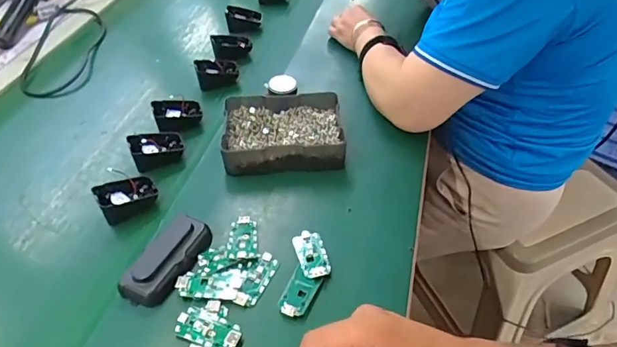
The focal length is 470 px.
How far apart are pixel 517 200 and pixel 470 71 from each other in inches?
10.40

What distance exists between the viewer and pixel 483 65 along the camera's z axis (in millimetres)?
567

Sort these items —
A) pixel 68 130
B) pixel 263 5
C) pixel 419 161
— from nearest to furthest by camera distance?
pixel 419 161 → pixel 68 130 → pixel 263 5

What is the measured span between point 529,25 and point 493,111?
0.164 m

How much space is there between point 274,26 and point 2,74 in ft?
1.601

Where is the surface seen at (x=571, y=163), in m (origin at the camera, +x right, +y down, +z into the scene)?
(0.401, -0.015, 0.691)

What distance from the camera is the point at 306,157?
1.983 feet

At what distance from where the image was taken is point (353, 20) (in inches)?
32.11

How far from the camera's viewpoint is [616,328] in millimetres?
1167

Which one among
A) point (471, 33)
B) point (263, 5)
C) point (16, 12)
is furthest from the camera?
point (263, 5)

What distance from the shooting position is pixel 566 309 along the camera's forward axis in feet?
4.010

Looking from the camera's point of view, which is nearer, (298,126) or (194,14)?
(298,126)

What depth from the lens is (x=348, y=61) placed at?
79.0 centimetres

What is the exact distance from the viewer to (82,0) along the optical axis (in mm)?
1025

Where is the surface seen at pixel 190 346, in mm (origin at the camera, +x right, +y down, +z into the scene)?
(-112, 164, 453)

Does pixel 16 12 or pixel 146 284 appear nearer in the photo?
pixel 146 284

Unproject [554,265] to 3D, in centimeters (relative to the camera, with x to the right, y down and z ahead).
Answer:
(43.9, 16.5, 81.5)

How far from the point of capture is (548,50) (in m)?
0.555

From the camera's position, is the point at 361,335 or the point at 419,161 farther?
the point at 419,161

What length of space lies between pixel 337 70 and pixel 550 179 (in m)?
0.378

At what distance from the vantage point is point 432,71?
0.589m

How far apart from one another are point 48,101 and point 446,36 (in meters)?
0.646

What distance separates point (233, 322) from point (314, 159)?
0.755 feet
